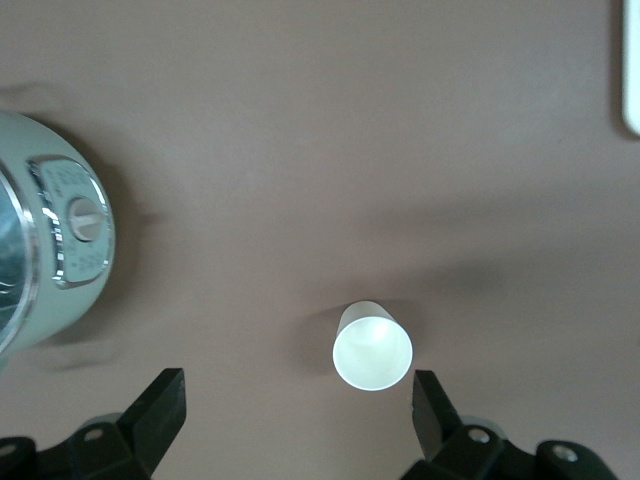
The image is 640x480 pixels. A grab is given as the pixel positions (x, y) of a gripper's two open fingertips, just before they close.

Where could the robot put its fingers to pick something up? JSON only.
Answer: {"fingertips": [[326, 346], [407, 323]]}

